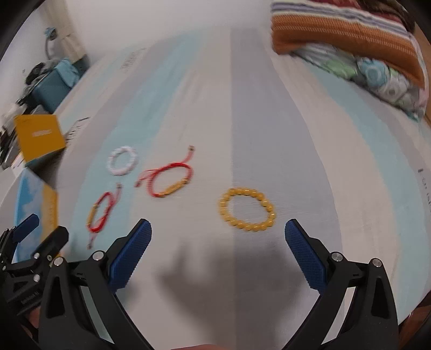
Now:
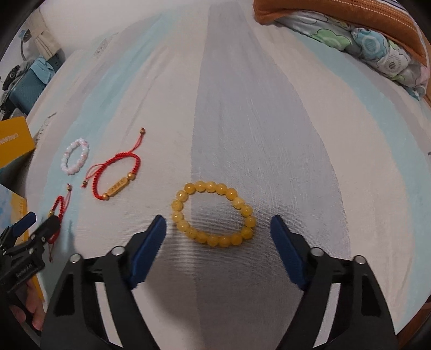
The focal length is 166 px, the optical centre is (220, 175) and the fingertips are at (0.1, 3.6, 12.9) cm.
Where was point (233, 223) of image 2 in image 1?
[261, 215]
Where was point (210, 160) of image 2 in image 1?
[246, 173]
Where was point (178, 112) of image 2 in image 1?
[218, 135]
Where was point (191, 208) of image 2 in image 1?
[233, 205]
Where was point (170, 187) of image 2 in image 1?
[216, 191]
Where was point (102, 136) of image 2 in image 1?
[151, 147]
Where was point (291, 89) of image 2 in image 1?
[302, 121]
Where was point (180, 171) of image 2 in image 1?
[224, 180]
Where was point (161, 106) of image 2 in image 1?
[203, 128]
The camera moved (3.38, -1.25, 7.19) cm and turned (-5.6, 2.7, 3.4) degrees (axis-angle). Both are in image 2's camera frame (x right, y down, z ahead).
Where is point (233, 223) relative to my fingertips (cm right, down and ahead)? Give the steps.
Same point in image 1: (261, 215)
Lens distortion: small
Corrected for the turn = (261, 215) rotated by (5.6, -2.7, -3.4) degrees = (254, 196)
Disparity in y = 196 − 223 = -27 px
Pixels from centre = 196 − 175 = 21 px
Depth = (focal length × move down − pixels from centre × move ahead) / disparity = (166 × (-1.25) − 21 × 7.19) / (-27) = (-207.5 − 150.99) / (-27) = -358.49 / (-27) = 13.3 cm
Right of the camera = (x − centre x) × depth / focal length = (233 − 220) × 13.3 / 166 = 1.0 cm
Down from the camera = (y − centre y) × depth / focal length = (223 − 175) × 13.3 / 166 = 3.8 cm
From the fingertips = (right, down, depth) − fingertips = (1.0, 3.8, 13.3) − (0.1, 3.6, 12.9) = (0.9, 0.2, 0.4) cm
Would the fingertips close on that exact spot? yes
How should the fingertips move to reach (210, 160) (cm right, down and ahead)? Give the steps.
Same point in image 1: (246, 173)
Lens distortion: small
Corrected for the turn = (246, 173) rotated by (5.6, -2.7, -3.4) degrees = (238, 155)
Disparity in x = 238 − 210 = 28 px
Pixels from centre = 238 − 220 = 18 px
Depth = (focal length × move right − pixels from centre × move ahead) / disparity = (166 × 3.38 − 18 × 7.19) / 28 = (561.08 − 129.42) / 28 = 431.66 / 28 = 15.4 cm
Right of the camera = (x − centre x) × depth / focal length = (210 − 220) × 15.4 / 166 = -0.9 cm
Down from the camera = (y − centre y) × depth / focal length = (160 − 175) × 15.4 / 166 = -1.4 cm
From the fingertips = (right, down, depth) − fingertips = (-0.9, -1.4, 15.4) − (0.1, 3.6, 12.9) = (-1.0, -5.0, 2.5) cm
Would the fingertips close on that exact spot? no
